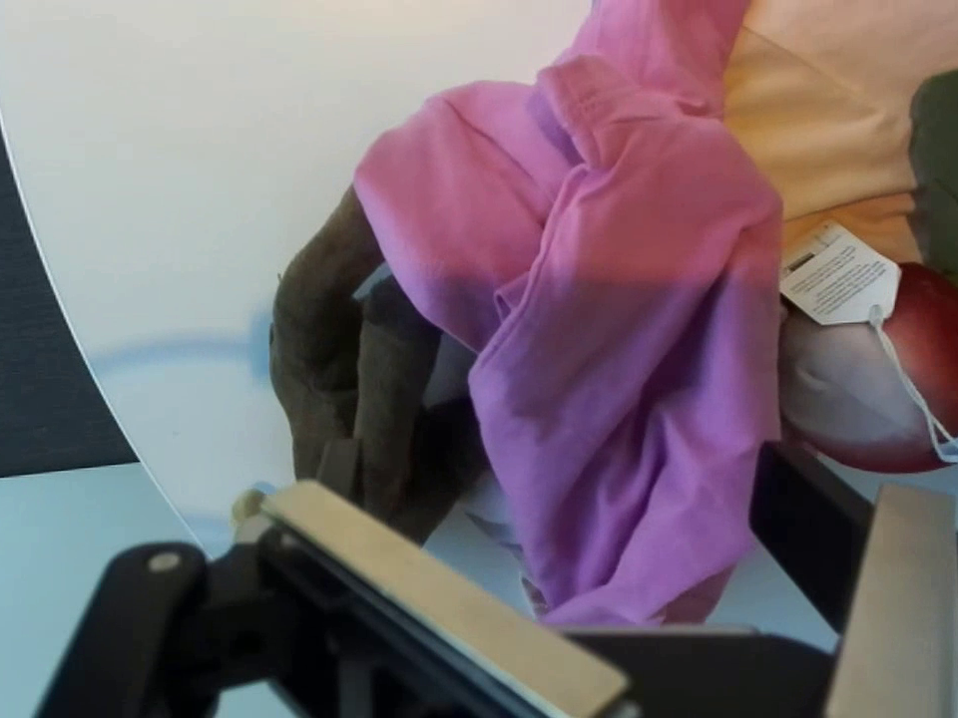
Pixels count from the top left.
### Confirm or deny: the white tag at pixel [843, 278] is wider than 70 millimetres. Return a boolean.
false

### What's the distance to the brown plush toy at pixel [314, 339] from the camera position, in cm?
27.0 centimetres

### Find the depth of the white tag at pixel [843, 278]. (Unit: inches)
10.5 inches

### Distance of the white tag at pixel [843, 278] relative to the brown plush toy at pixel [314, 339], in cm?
19.5 centimetres

